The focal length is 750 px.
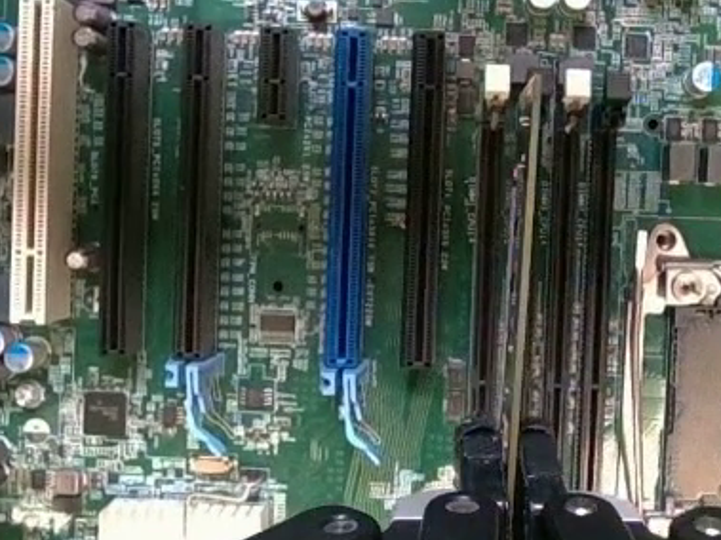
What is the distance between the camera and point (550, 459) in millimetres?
136

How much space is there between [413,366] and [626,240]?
0.069 meters

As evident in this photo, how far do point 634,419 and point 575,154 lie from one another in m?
0.075

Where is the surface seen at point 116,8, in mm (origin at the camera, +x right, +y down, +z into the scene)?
(-67, -73, 213)

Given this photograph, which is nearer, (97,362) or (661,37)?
(661,37)

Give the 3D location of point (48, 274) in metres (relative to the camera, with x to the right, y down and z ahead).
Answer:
(-0.081, 0.001, 0.205)

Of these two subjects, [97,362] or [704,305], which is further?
[97,362]

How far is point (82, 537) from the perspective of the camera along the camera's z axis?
0.733 feet

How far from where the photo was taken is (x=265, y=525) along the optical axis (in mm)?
212

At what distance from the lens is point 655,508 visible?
205 mm

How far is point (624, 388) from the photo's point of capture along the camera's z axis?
0.204 m

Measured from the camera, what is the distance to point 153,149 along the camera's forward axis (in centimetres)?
21.4

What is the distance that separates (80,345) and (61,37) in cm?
8.4

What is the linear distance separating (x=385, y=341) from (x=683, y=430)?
0.287ft

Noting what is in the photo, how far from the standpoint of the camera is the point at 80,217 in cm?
21.7

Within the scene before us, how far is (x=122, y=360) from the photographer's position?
21.9cm

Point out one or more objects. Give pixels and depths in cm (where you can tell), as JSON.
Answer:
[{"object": "white latches", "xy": [577, 82], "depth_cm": 18.3}, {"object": "ram", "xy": [520, 250]}, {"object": "board", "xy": [276, 250], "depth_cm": 21.3}]
